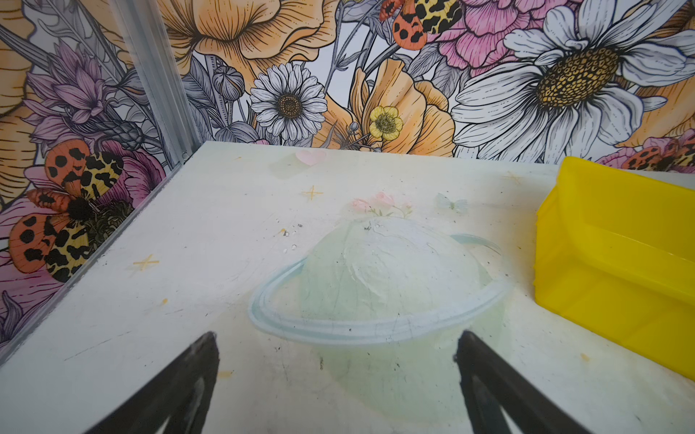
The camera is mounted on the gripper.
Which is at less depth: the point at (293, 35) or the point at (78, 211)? Going with the point at (78, 211).
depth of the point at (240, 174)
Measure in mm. Depth: 360 mm.
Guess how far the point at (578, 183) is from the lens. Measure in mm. Estimated at 294 mm.
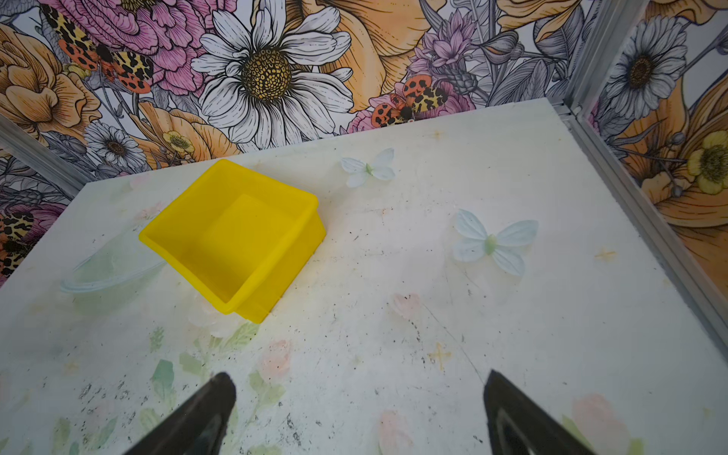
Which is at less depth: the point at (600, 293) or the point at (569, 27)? Going with the point at (600, 293).
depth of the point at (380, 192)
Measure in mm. Depth: 434 mm.
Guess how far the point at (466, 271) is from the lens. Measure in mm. Estimated at 329 mm.
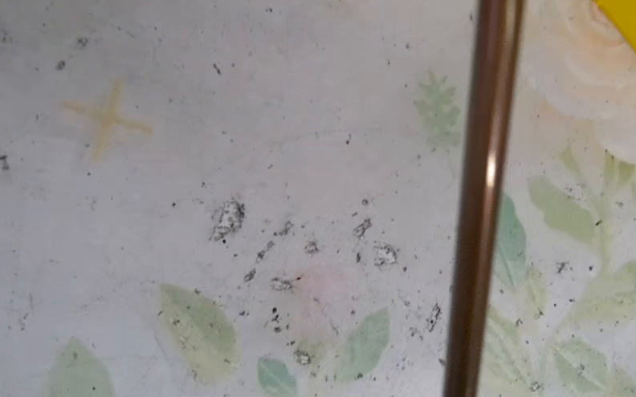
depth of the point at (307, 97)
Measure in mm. Depth: 252 mm.
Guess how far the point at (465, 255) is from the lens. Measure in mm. Estimated at 63 mm.
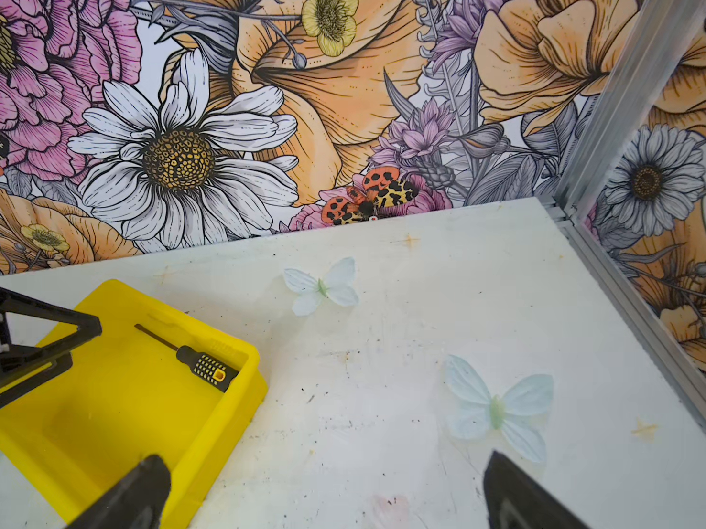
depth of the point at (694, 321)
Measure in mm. Depth: 393 mm.
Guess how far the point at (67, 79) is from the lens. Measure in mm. Estimated at 348 mm.
